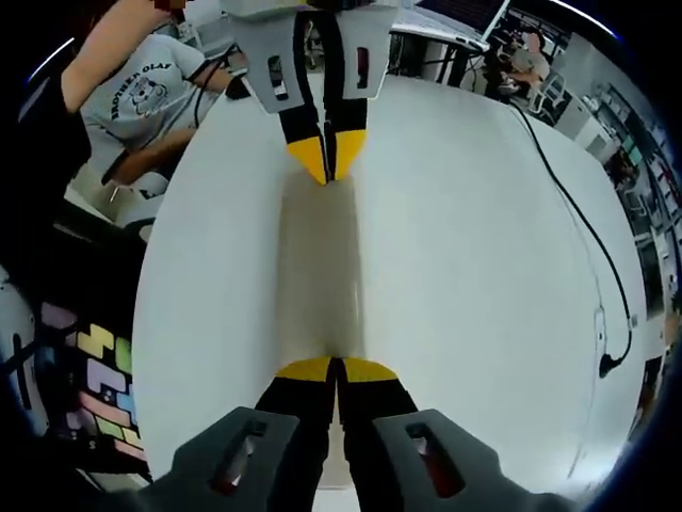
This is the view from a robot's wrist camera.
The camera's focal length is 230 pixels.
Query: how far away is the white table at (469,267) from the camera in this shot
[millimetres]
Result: 170
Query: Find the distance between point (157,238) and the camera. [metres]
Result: 0.181
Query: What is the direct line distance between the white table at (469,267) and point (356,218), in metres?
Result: 0.107
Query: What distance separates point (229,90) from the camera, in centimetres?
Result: 26.0
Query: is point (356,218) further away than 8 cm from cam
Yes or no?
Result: Yes
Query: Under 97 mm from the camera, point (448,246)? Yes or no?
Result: No
